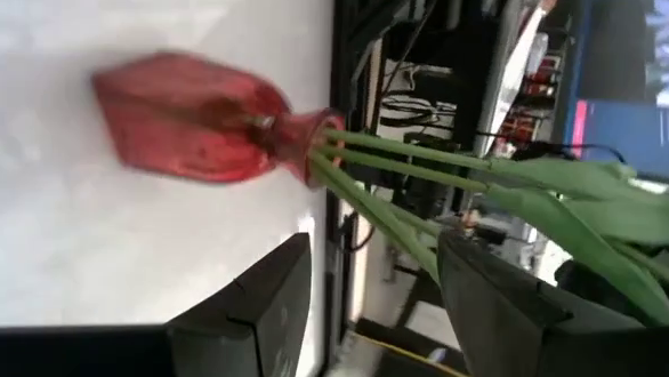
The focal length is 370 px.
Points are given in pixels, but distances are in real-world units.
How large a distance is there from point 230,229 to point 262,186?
53mm

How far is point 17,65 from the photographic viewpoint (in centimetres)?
15.7

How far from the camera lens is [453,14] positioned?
0.583 metres

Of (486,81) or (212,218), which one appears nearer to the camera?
(212,218)

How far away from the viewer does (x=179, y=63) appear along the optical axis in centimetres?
19.9

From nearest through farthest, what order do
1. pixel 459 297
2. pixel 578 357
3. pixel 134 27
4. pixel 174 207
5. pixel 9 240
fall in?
pixel 578 357 → pixel 459 297 → pixel 9 240 → pixel 134 27 → pixel 174 207

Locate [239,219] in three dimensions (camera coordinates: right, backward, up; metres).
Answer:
(-0.085, -0.331, -0.028)

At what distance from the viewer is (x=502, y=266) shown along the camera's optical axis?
0.261 feet

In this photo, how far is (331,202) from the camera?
1.547 feet

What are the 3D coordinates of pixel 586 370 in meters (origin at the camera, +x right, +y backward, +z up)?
(0.034, -0.049, -0.025)

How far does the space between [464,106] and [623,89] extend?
0.319m

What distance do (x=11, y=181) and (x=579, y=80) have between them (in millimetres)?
876

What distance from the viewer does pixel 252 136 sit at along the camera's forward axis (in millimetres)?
172

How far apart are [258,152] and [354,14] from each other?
24.9 centimetres

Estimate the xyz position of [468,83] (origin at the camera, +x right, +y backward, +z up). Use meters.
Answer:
(0.240, -0.652, 0.187)

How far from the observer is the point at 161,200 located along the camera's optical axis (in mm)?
246

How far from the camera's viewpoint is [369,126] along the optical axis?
0.469 m

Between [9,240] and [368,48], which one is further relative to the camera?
[368,48]

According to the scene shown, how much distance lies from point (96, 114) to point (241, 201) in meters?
0.151

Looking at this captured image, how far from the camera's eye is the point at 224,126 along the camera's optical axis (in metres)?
0.171

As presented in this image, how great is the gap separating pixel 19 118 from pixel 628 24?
1061 millimetres

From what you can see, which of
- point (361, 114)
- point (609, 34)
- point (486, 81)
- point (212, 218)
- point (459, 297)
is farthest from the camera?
point (609, 34)

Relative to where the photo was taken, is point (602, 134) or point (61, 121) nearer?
point (61, 121)
